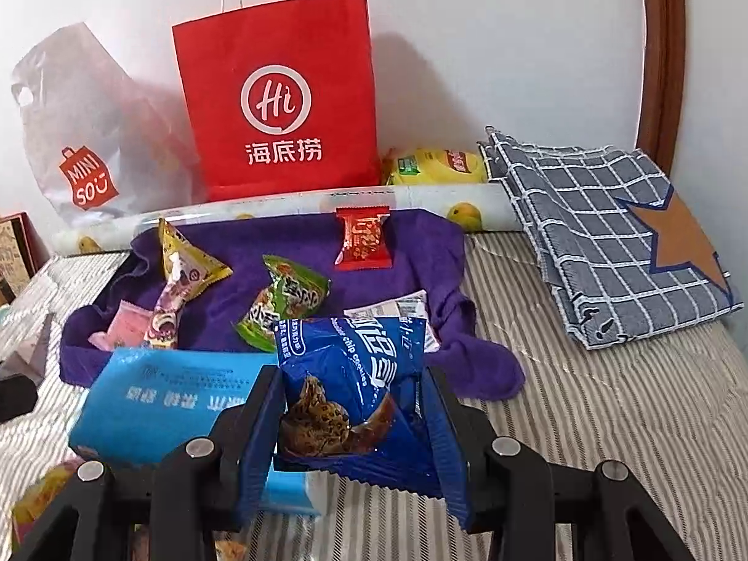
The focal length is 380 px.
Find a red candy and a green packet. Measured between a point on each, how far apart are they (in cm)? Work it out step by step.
Red candy: at (362, 249), depth ~ 37.4 cm
Green packet: at (294, 294), depth ~ 28.7 cm
Gap across the image ~ 6.8 cm
Depth gap = 37.4 - 28.7 = 8.7 cm
Total distance = sqrt(gap across the image**2 + depth gap**2) = sqrt(6.8**2 + 8.7**2) = 11.0 cm
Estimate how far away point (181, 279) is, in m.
0.330
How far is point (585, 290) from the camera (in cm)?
27.5
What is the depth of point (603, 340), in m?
0.248
